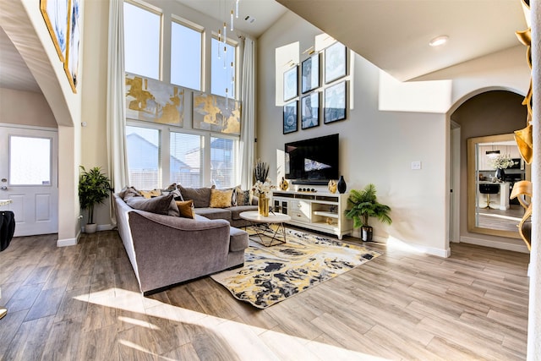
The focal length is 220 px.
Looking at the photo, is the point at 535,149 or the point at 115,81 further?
the point at 115,81

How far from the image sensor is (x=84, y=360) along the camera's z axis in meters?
1.31

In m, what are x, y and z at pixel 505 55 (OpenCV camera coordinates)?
(2.78, -1.48, 2.65)

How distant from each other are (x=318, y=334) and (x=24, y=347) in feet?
6.16

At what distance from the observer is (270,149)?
6316 mm

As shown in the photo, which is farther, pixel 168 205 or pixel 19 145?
pixel 19 145

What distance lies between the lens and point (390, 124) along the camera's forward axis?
146 inches

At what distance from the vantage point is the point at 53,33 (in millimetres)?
1977

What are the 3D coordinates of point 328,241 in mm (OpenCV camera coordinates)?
(972, 1022, 3768)

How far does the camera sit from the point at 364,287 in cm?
221

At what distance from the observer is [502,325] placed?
166 centimetres

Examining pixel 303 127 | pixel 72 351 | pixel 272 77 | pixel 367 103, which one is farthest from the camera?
pixel 272 77

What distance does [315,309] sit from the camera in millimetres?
1853

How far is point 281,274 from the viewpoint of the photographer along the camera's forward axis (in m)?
2.47

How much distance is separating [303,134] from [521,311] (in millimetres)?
4324

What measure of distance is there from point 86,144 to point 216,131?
9.20 ft

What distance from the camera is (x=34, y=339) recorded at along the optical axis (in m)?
1.48

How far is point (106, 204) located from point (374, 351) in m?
5.30

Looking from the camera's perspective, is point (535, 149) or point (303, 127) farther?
point (303, 127)

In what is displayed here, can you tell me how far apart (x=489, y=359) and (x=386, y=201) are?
8.53 feet

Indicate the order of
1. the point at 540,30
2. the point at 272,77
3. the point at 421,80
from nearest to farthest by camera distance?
the point at 540,30 < the point at 421,80 < the point at 272,77

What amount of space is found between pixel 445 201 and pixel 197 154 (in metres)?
5.20

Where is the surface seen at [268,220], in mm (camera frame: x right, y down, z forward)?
(-31, 591, 3338)
